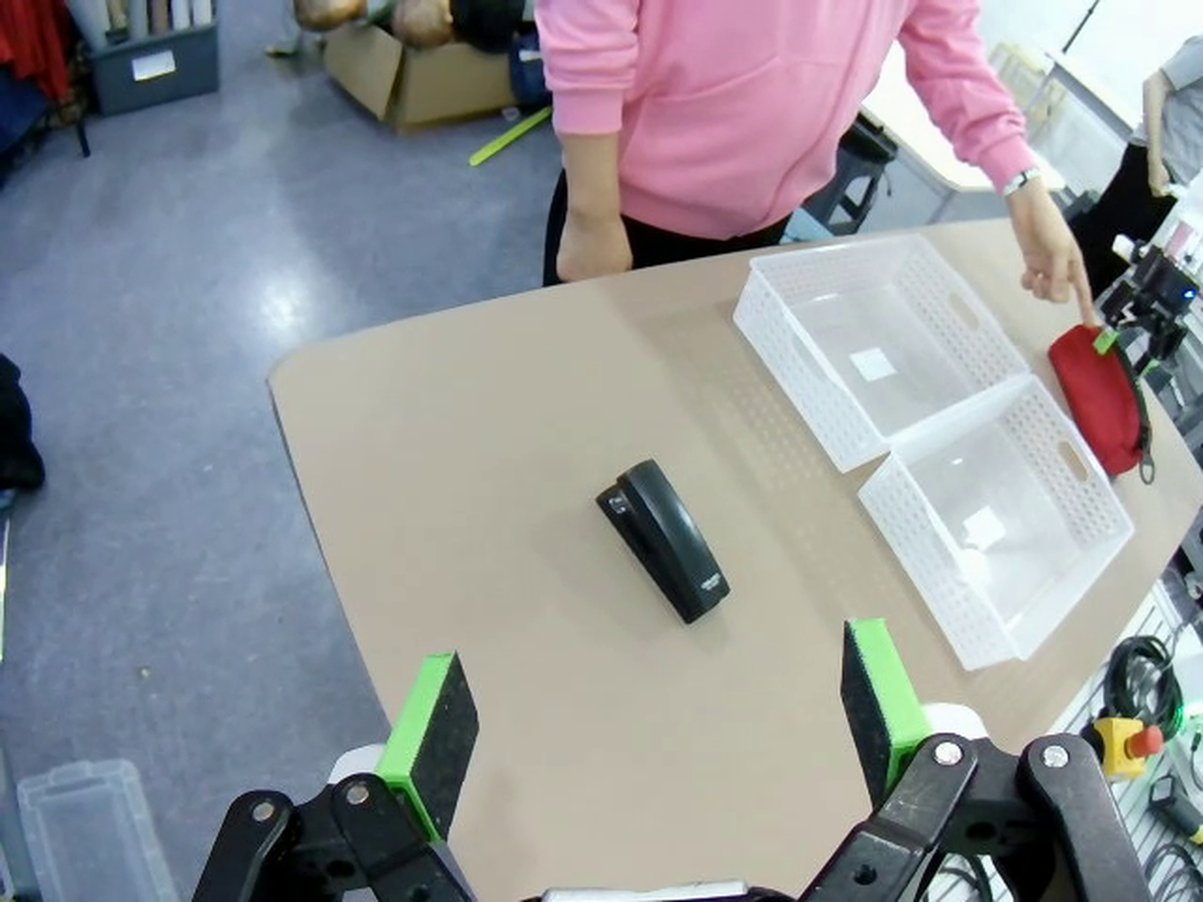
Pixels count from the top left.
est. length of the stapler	11 centimeters
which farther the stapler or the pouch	the pouch
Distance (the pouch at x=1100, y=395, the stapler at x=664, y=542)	68 centimeters
